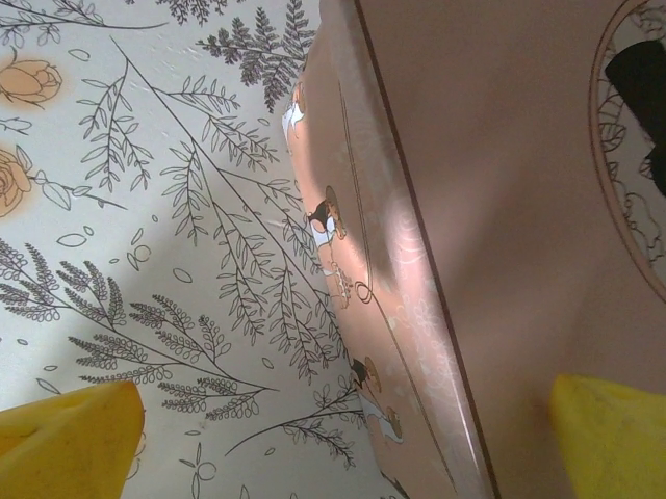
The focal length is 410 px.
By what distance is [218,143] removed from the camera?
0.539 ft

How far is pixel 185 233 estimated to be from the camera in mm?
156

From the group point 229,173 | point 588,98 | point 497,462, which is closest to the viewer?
point 497,462

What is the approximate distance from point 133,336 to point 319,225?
0.080 meters

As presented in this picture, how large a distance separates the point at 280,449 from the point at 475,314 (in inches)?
4.15

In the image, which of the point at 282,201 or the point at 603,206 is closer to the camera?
the point at 603,206

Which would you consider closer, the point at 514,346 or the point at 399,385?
the point at 514,346

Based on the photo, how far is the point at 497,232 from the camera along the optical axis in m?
0.097

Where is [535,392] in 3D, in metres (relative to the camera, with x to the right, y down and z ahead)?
(0.047, 0.034, 0.096)

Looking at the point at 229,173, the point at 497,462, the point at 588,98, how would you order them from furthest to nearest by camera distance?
1. the point at 229,173
2. the point at 588,98
3. the point at 497,462

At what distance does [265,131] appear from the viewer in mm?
171

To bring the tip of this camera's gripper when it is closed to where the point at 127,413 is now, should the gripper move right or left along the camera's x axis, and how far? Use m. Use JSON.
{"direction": "left", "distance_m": 0.049}

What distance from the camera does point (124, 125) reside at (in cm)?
15.4

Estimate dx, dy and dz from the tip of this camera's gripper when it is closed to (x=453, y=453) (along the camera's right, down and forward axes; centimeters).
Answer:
(2.6, 1.5, 0.3)

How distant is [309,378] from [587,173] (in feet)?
0.397

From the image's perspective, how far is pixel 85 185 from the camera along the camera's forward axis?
0.148m

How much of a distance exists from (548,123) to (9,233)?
17.4cm

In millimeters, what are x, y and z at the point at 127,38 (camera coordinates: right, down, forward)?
(-82, -83, 158)

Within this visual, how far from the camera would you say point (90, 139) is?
0.150 meters

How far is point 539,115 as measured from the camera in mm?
105

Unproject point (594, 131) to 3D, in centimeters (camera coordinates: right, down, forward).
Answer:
(7.1, -3.3, 11.1)

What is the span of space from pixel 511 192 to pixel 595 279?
33 mm

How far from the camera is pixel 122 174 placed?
15.2cm

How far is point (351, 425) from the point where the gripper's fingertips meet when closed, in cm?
8.3

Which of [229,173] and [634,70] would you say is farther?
[229,173]

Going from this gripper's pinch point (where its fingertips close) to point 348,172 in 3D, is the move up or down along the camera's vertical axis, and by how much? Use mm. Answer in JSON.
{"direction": "up", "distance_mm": 57}

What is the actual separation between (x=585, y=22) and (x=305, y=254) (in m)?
0.121
